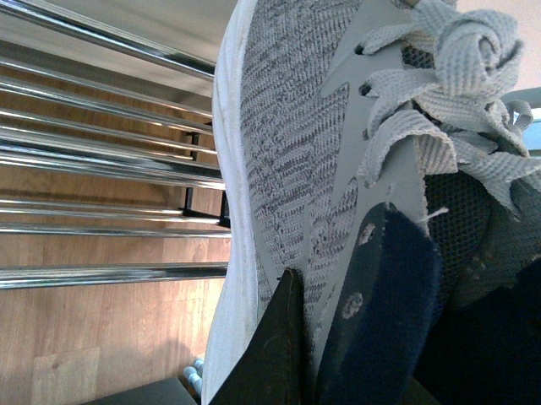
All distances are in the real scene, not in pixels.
| the point at (x=325, y=126)–the point at (x=193, y=363) distance | 813mm |
| the point at (x=193, y=363) z-depth | 781mm |
| distance from camera to the point at (x=316, y=49) | 101mm |
